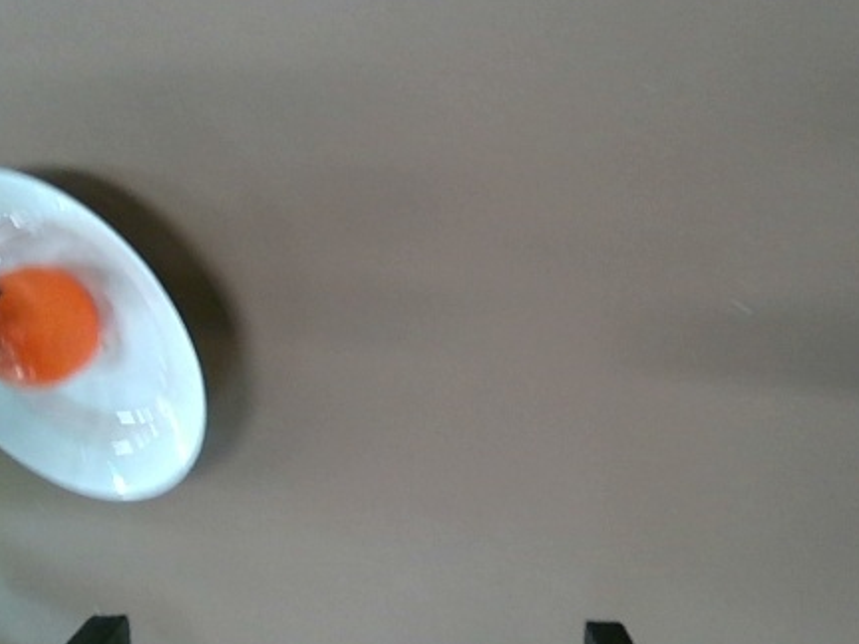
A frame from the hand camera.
Input: If this image were displayed mirrored, would the part of the plate at pixel (120,436) show up on the left or right half?
Options: left | right
Output: right
Input: Should a rope on the orange at pixel (34,322) be pulled rightwards to centre it in the frame?
Options: no | yes
Output: yes
